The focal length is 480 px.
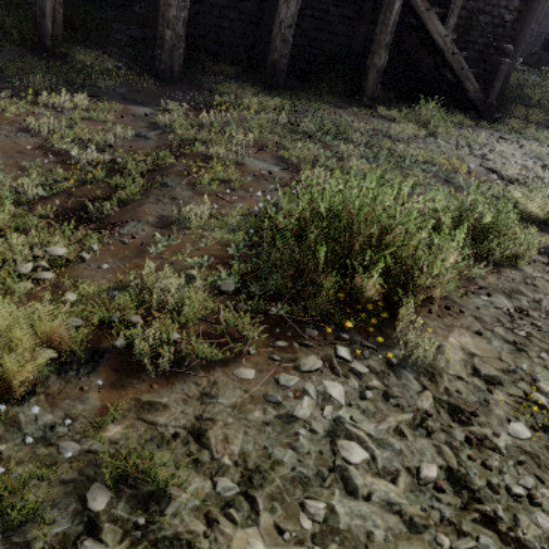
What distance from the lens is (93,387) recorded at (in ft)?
8.82

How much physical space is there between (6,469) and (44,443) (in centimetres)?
18

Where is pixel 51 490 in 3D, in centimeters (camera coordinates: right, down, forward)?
(-99, 96, 214)

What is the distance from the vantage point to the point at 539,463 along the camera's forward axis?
2772 millimetres

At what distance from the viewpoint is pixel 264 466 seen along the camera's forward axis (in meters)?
2.43

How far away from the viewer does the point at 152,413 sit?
260 cm

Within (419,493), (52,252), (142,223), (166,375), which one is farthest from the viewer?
(142,223)

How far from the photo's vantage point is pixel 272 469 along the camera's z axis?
243cm

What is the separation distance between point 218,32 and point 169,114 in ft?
16.1

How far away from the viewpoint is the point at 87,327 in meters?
2.97

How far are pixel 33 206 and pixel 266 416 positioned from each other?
168 inches

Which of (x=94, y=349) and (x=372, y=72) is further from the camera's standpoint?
(x=372, y=72)

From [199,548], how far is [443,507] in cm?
125

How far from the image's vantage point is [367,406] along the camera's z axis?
293 centimetres

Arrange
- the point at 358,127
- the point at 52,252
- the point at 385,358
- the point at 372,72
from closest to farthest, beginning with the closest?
1. the point at 385,358
2. the point at 52,252
3. the point at 358,127
4. the point at 372,72

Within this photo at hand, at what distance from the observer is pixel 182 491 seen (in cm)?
211

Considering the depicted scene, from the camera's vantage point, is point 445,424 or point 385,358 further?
point 385,358

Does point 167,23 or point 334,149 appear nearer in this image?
point 334,149

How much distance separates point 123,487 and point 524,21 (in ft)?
53.1

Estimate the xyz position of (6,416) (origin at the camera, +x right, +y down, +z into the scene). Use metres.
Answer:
(-1.33, 0.71, 2.42)

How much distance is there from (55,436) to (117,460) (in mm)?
336

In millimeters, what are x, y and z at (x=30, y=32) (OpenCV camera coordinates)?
(-4783, -4761, 9657)

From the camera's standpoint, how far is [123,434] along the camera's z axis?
2451 mm
